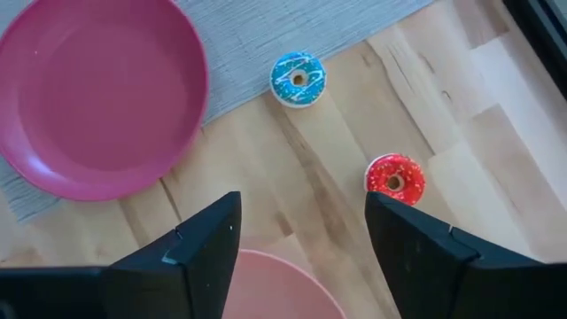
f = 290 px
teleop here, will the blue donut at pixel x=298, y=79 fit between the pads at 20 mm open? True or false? false
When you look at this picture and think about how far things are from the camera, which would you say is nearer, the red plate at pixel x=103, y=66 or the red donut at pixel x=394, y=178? The red donut is closer to the camera.
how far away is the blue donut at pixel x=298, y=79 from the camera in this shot The camera is 24.9 cm from the blue donut at pixel x=298, y=79.
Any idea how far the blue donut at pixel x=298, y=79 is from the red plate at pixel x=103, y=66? That's roughly 18.5 cm.
